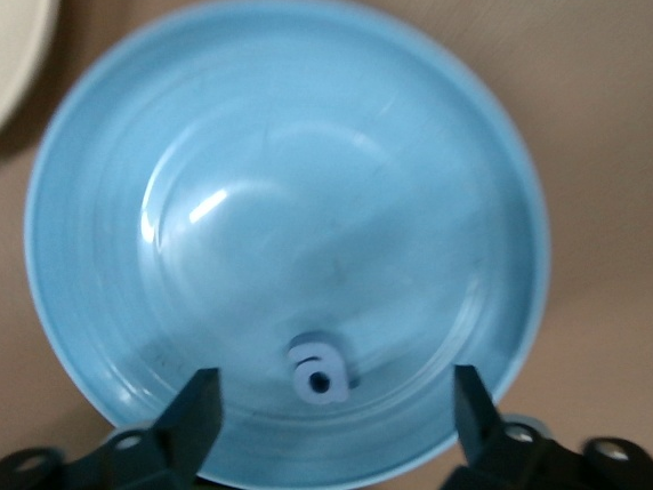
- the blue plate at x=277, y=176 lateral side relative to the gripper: left
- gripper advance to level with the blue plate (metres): 0.027
